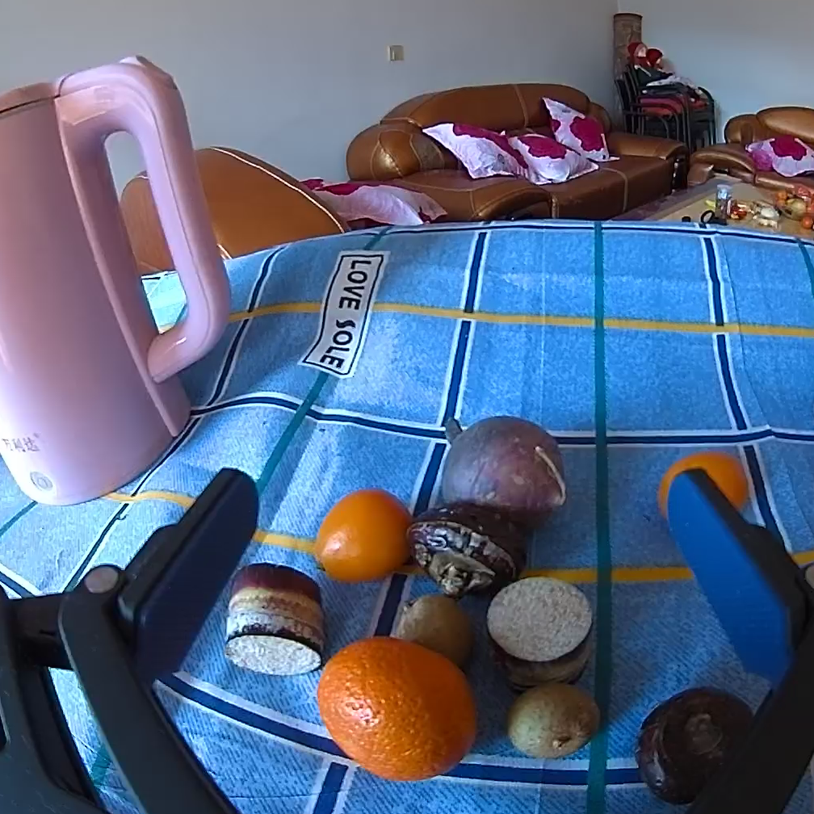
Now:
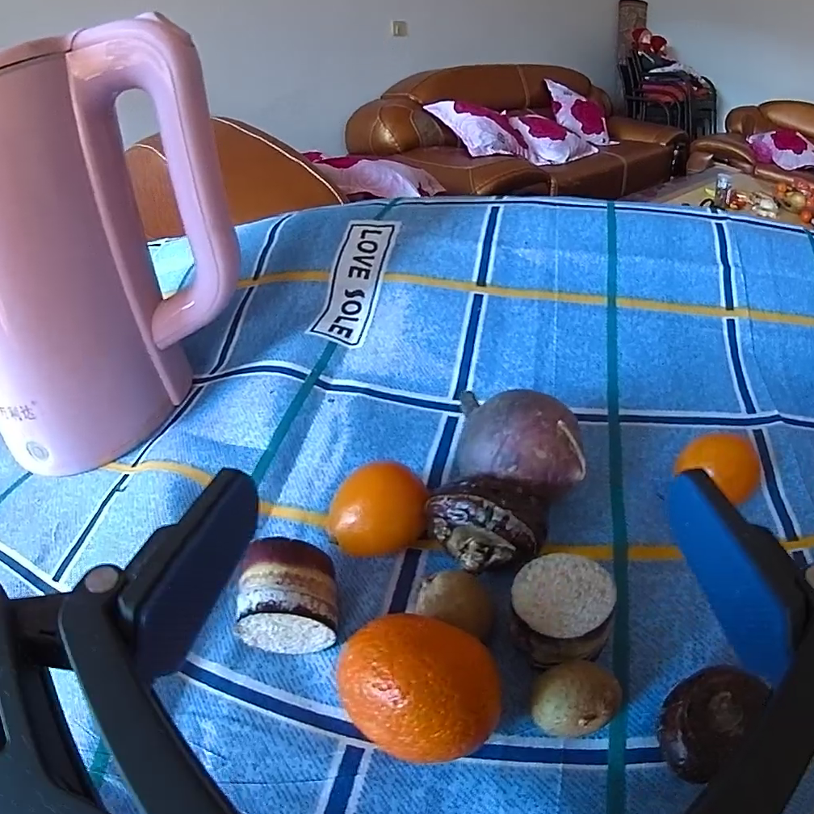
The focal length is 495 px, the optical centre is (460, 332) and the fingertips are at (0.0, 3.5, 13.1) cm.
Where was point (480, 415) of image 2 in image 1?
[460, 443]
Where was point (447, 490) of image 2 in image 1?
[427, 517]
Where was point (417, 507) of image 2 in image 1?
[400, 534]
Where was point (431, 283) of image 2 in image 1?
[419, 312]
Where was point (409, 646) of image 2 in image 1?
[382, 667]
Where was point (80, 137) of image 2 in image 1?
[71, 179]
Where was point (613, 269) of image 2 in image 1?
[600, 291]
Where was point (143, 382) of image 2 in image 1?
[141, 414]
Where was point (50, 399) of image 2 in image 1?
[51, 430]
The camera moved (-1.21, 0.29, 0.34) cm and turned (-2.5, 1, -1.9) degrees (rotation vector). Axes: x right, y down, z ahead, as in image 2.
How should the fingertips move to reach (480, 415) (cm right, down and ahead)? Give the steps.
Same point in image 1: (460, 443)
Lens distortion: small
Without the rotation = (460, 443) rotated by (2.5, -1, 1.9) degrees = (448, 420)
Disparity in x = 448 - 480 = -32 px
Pixels from centre = 448 - 460 = -12 px
Depth = (focal length · move right - pixels from centre · move ahead) / disparity = (495 · (-1.21) - (-12) · 0.34) / (-32) = (-598.95 - (-4.08)) / (-32) = -594.87 / (-32) = 18.6 cm
Right of the camera = (x - centre x) · depth / focal length = (480 - 460) · 18.6 / 495 = 0.8 cm
Down from the camera = (y - centre y) · depth / focal length = (415 - 332) · 18.6 / 495 = 3.1 cm
Offset = (right, down, depth) - fingertips = (0.8, 3.1, 18.6) - (0.0, 3.5, 13.1) = (0.8, -0.4, 5.5) cm
Between the fingers? no
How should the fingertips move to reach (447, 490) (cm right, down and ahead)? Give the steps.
Same point in image 1: (427, 517)
Lens distortion: small
Without the rotation = (427, 517) rotated by (2.5, -1, 1.9) degrees = (413, 492)
Disparity in x = 413 - 447 = -34 px
Pixels from centre = 413 - 460 = -47 px
Depth = (focal length · move right - pixels from centre · move ahead) / disparity = (495 · (-1.21) - (-47) · 0.34) / (-34) = (-598.95 - (-15.98)) / (-34) = -582.97 / (-34) = 17.1 cm
Right of the camera ≈ -0.5 cm
Down from the camera ≈ 5.7 cm
Offset = (right, down, depth) - fingertips = (-0.5, 5.7, 17.1) - (0.0, 3.5, 13.1) = (-0.5, 2.2, 4.0) cm
Between the fingers? no
